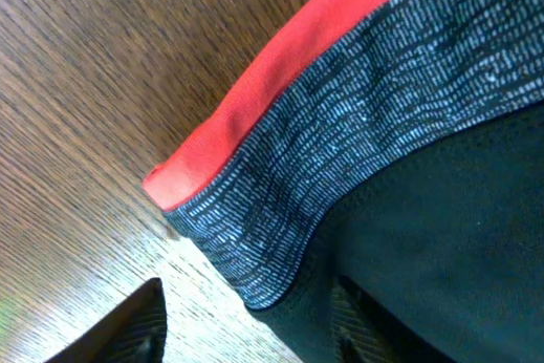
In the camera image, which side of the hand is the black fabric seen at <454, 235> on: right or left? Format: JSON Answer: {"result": "right"}
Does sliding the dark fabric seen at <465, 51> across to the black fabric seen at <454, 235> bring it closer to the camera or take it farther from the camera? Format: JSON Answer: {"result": "farther"}
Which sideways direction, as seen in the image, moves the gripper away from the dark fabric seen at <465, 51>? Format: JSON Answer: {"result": "left"}
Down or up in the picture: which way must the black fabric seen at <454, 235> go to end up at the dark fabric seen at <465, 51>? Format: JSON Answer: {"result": "up"}
